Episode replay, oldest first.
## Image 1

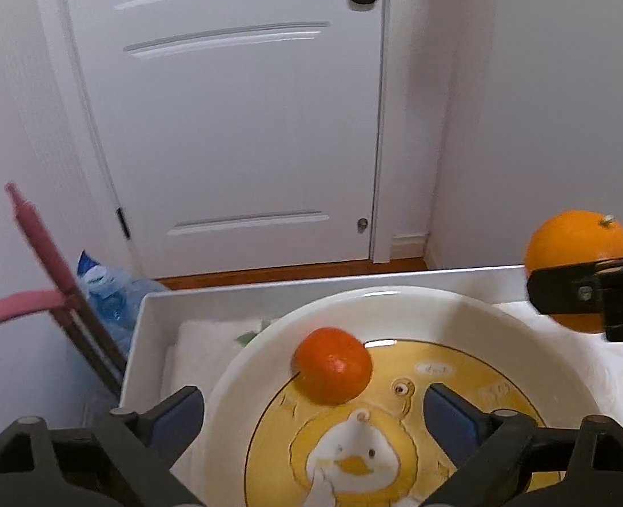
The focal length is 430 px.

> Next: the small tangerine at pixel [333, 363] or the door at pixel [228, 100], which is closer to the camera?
the small tangerine
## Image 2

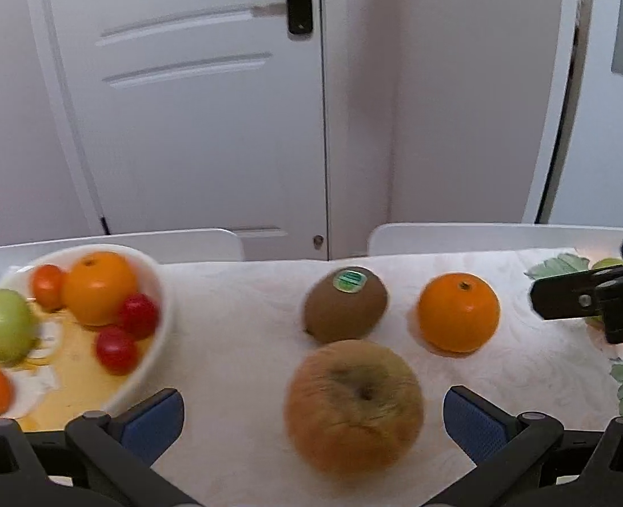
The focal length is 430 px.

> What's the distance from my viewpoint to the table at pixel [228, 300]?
about 0.321 m
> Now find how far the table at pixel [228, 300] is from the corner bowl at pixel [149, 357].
about 0.096 m
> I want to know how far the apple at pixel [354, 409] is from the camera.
about 0.180 m
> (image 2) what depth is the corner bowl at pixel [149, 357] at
about 0.235 m
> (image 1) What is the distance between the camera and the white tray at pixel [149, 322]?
about 0.225 m
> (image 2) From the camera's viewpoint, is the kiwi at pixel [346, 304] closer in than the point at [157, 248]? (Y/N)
Y
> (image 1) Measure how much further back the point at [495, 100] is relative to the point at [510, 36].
about 0.114 m
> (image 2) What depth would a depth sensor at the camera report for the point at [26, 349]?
about 0.264 m
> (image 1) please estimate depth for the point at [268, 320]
about 0.247 m
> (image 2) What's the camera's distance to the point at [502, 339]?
about 0.281 m
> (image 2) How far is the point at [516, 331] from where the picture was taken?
about 0.285 m
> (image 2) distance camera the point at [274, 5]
about 0.948 m
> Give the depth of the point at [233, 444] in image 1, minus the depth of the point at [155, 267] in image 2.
-0.125 m
